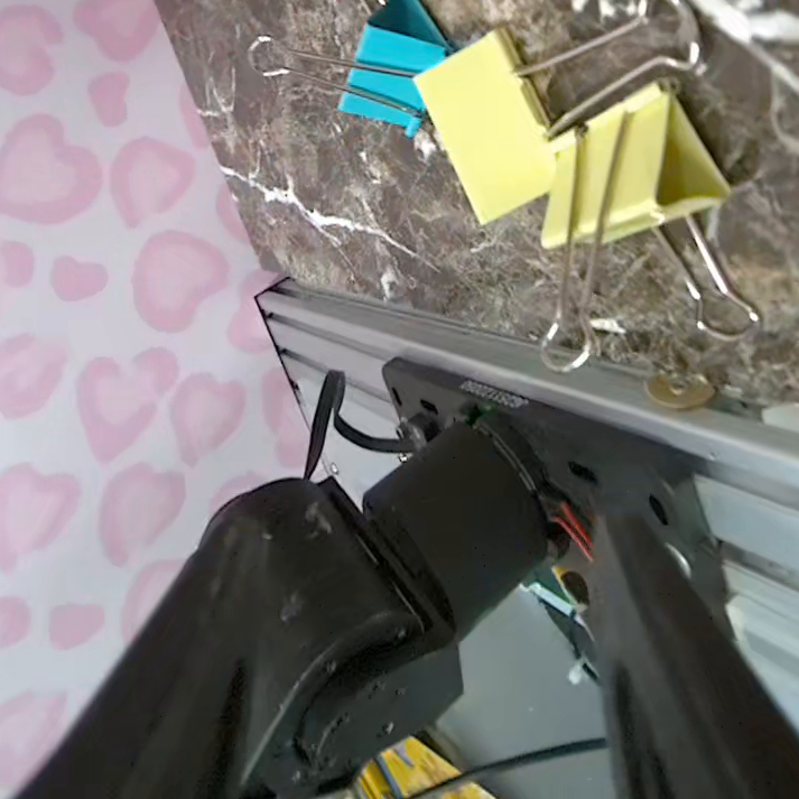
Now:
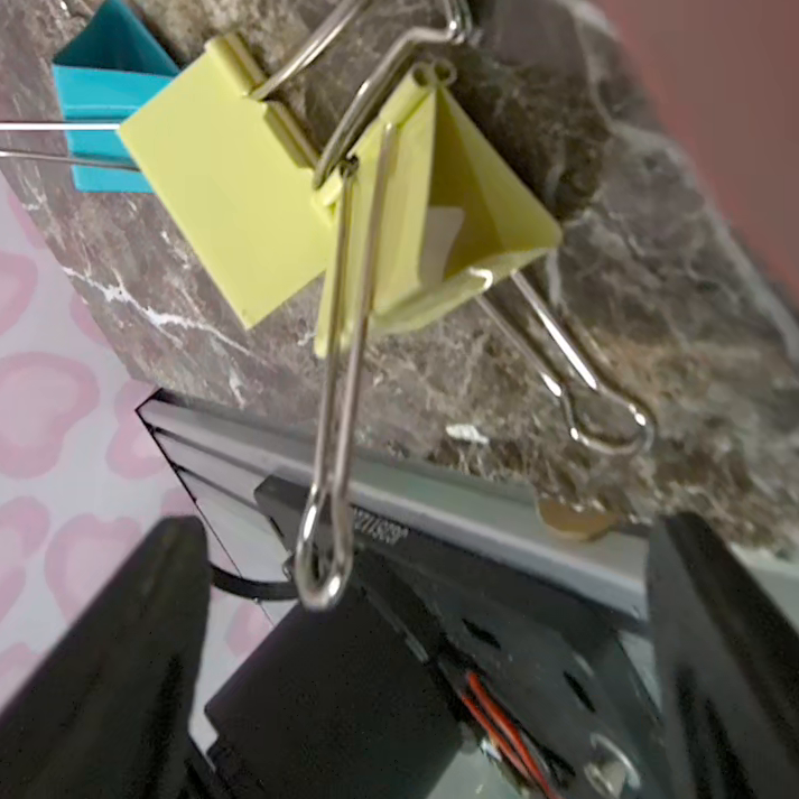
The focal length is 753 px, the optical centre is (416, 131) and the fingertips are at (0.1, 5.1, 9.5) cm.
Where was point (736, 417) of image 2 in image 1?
out of view
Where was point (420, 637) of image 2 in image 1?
[531, 473]
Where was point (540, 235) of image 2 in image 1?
[718, 192]
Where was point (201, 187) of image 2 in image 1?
[467, 126]
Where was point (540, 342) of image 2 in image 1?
[691, 262]
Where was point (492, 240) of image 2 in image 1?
[680, 191]
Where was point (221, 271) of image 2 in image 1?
[470, 183]
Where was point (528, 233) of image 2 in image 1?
[710, 189]
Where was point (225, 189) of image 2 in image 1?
[483, 130]
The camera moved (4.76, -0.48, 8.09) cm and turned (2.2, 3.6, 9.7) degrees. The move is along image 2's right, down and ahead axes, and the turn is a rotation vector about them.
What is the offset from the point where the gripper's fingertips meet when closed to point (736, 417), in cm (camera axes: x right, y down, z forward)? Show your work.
Same point in image 1: out of view, so can't triangulate
Estimated depth ~ 10.9 cm
Right of the camera ~ 4.6 cm
Down from the camera ~ 3.9 cm
From the fingertips = (right, down, depth) - fingertips = (4.6, 3.9, 10.9) - (0.1, 5.1, 9.5) = (4.5, -1.2, 1.4) cm
Between the fingers? no
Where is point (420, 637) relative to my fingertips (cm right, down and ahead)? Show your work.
Same point in image 1: (531, 473)
Lens distortion: small
With the camera's turn undone = (531, 473) rotated by (-2.2, -3.6, -9.7) degrees = (543, 484)
Parallax in y = 484 - 637 = -153 px
Pixels from centre = 484 - 131 = 353 px
Depth = (focal length * move down - pixels from centre * move ahead) / parallax = (753 * (-0.48) - 353 * 8.09) / (-153) = (-361.44 - 2855.77) / (-153) = -3217.21 / (-153) = 21.0 cm
Right of the camera ~ 0.1 cm
Down from the camera ~ 13.1 cm
From the fingertips = (right, down, depth) - fingertips = (0.1, 13.1, 21.0) - (0.1, 5.1, 9.5) = (0.0, 8.0, 11.5) cm
Between the fingers? no
